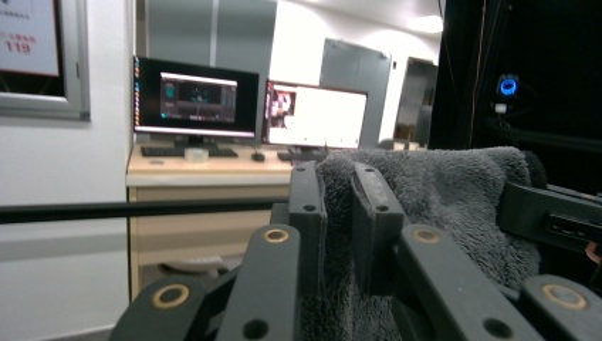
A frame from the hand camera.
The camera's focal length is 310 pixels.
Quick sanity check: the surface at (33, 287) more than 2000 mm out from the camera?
Nope.
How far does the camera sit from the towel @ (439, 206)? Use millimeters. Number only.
146
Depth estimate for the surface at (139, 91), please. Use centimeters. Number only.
144.9
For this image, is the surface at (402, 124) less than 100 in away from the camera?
Nope.
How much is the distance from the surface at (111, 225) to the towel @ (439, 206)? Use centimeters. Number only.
128.6
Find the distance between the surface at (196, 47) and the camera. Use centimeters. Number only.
170.2
